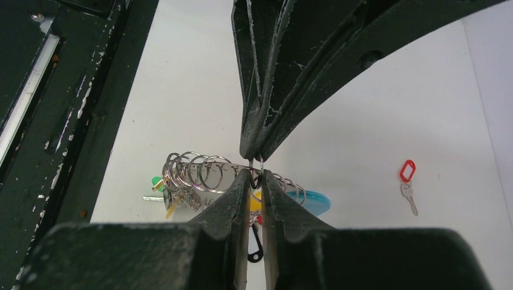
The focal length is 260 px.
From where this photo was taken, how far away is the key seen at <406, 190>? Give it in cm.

42.5 cm

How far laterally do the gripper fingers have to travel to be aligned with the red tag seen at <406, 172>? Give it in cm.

right: 25.3 cm

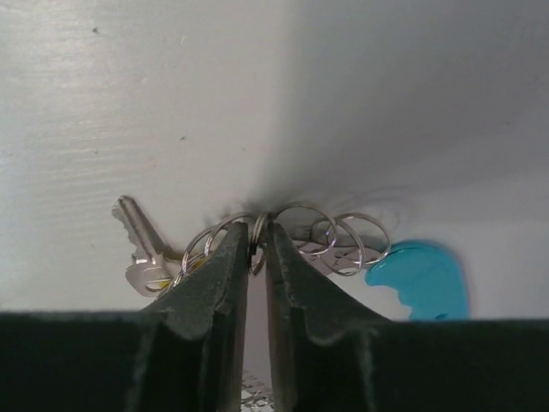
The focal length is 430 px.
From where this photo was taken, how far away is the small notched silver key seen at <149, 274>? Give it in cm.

16.8 cm

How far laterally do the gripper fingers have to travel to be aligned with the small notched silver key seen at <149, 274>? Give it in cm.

left: 4.2 cm

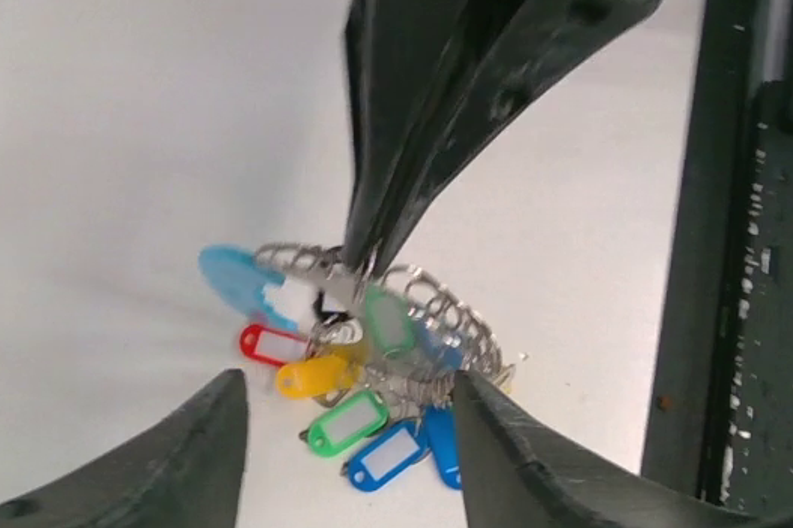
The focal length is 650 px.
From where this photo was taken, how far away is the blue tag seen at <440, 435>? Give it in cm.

35.1 cm

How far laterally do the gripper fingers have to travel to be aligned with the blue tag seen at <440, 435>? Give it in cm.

right: 4.6 cm

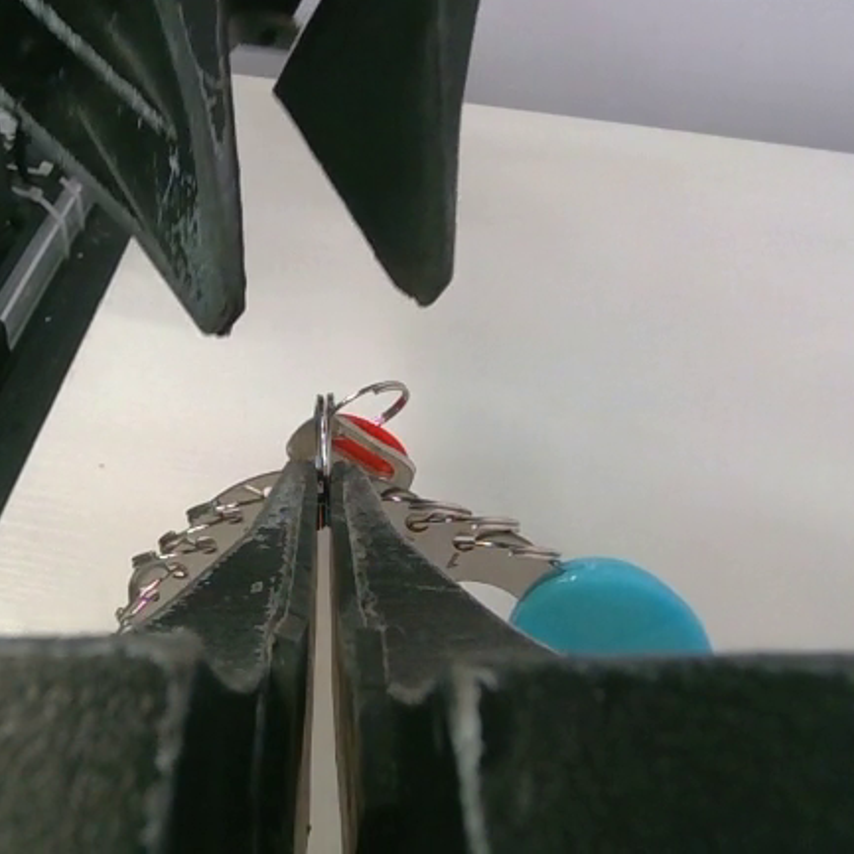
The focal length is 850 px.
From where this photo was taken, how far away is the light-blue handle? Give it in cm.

15.3 cm

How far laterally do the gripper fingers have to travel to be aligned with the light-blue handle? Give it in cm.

right: 5.0 cm

